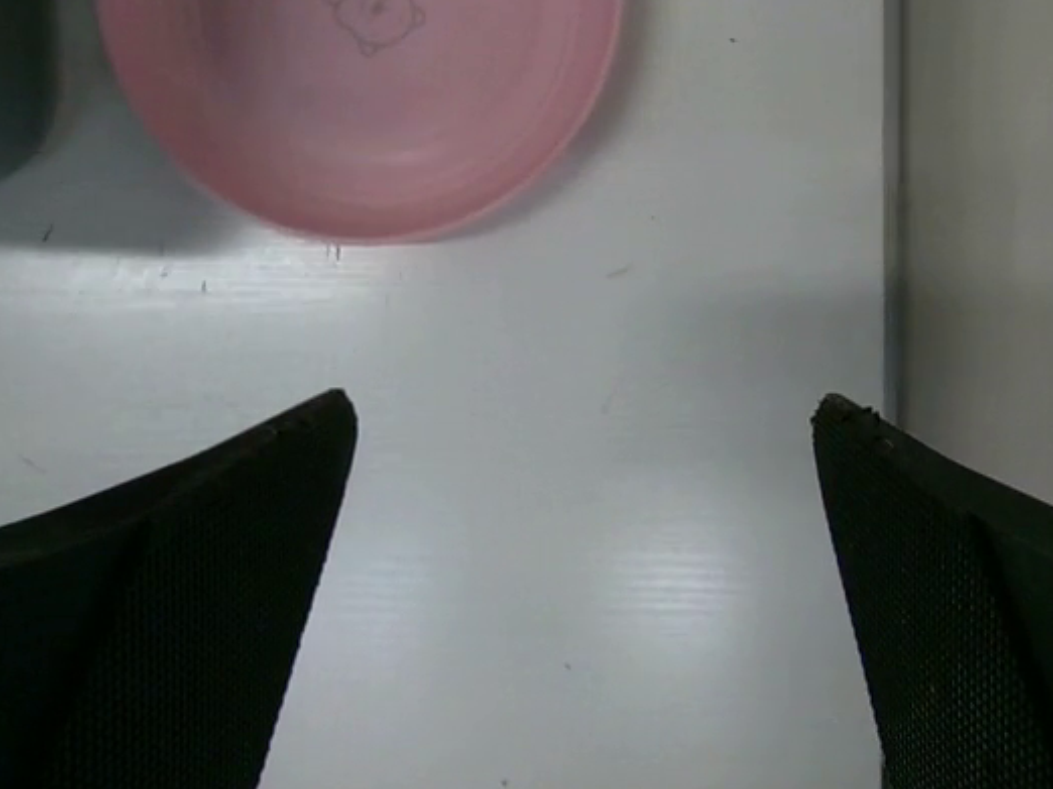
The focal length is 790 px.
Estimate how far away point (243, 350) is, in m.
0.332
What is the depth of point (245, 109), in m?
0.322
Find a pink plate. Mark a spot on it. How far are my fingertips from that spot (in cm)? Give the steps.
Where the fingertips would meet: pixel (581, 409), depth ≈ 14.9 cm
Pink plate: pixel (360, 21), depth ≈ 32.1 cm
Forward = object depth - fingertip depth = 32.1 - 14.9 = 17.2 cm
Right of the fingertips ≈ -9.7 cm
Down from the fingertips ≈ -13.5 cm
Distance = √(forward² + right² + down²) = √(17.2² + (-9.7)² + (-13.5)²) = 23.9 cm
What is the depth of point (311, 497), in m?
0.128
